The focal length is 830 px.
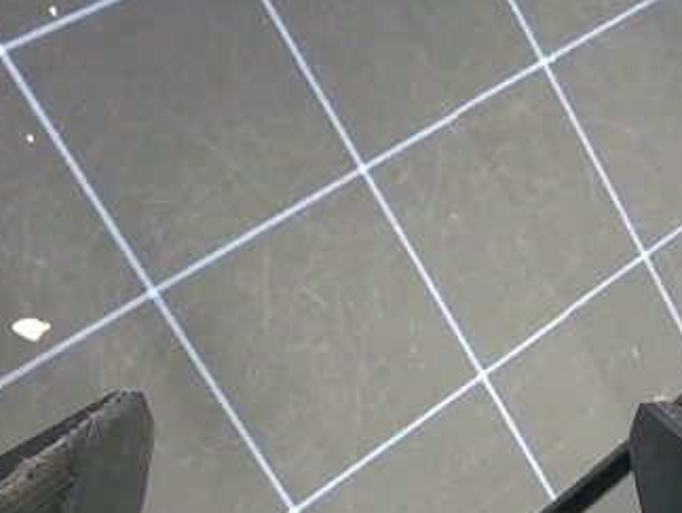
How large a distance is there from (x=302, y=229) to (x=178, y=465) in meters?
0.110

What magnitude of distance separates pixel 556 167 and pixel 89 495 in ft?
1.050

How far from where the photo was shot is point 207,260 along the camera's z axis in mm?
346

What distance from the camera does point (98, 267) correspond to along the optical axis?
33.4 centimetres

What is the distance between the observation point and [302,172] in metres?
0.361

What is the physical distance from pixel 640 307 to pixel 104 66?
0.271 m

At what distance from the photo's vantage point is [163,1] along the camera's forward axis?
0.351m

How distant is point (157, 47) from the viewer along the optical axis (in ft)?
1.144

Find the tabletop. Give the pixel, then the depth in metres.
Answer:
[366, 218], 0.367 metres

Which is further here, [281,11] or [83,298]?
[281,11]

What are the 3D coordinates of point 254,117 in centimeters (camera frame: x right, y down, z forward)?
(-3.6, -5.8, 35.7)

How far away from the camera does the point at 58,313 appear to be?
0.328 m

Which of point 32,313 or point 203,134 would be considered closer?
point 32,313

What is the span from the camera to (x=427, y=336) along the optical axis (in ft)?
1.216

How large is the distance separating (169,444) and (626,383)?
0.220m

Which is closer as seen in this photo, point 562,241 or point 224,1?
point 224,1

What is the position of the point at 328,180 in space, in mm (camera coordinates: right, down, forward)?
(-5, -33, 364)

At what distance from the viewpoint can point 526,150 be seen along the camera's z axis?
0.393 m
